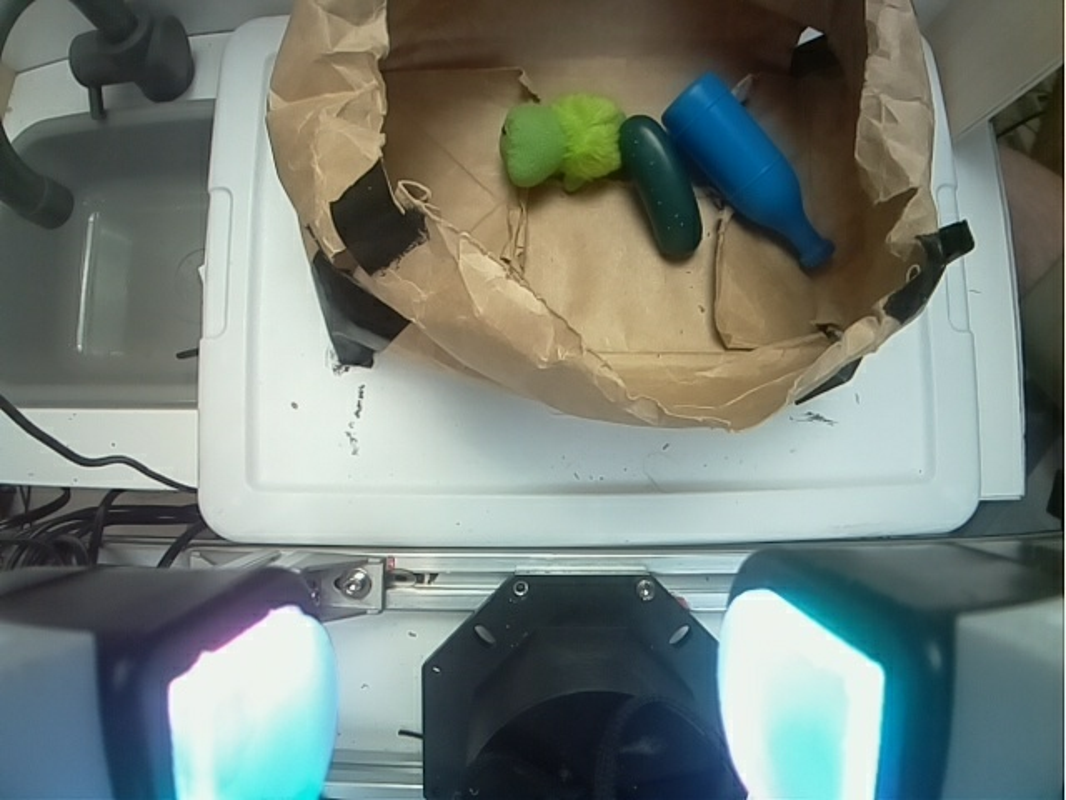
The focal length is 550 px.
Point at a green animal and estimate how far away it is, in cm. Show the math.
Location: (558, 142)
Opposite edges: (502, 136), (618, 145)
Size in pixels = sqrt((618 - 502)^2 + (145 - 136)^2) = 116 px
Real size ≈ 5.7 cm
Distance = focal length * real size / size in pixels = 550 * 5.7 / 116 = 27.0 cm
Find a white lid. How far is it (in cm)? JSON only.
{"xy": [583, 467], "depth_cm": 28.0}
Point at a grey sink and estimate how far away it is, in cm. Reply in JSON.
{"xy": [102, 250], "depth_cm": 36.5}
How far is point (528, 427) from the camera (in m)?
0.282
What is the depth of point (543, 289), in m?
0.286
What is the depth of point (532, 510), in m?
0.279
